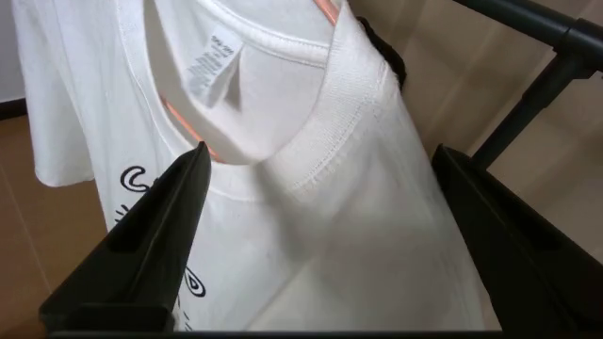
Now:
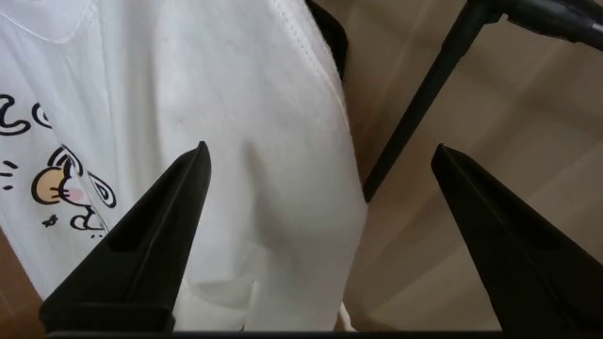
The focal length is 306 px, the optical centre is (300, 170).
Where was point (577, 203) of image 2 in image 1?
out of view
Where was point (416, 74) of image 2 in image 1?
[472, 108]
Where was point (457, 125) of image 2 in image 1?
[511, 162]
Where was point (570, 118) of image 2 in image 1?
out of view
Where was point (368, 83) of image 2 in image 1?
[419, 112]
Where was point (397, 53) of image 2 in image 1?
[452, 85]
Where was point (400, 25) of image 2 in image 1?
[459, 59]
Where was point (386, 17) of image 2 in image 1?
[444, 50]
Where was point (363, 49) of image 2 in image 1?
[416, 79]
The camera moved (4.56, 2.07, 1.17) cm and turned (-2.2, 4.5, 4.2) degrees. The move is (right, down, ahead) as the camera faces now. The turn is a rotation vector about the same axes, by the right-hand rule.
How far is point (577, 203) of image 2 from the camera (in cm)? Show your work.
Same point in image 1: out of view, so can't triangulate
Depth by eye ≈ 48.3 cm
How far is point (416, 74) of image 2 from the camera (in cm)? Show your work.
Same point in image 1: (472, 108)
Lens distortion: small
With the camera's turn undone = (472, 108) rotated by (2.2, -4.5, -4.2) degrees = (438, 87)
Parallax in x = 438 − 416 = 22 px
Pixels from centre = 438 − 300 = 138 px
Depth = (focal length × move right − pixels from centre × move ahead) / parallax = (306 × 4.56 − 138 × 1.17) / 22 = (1395.36 − 161.46) / 22 = 1233.9 / 22 = 56.1 cm
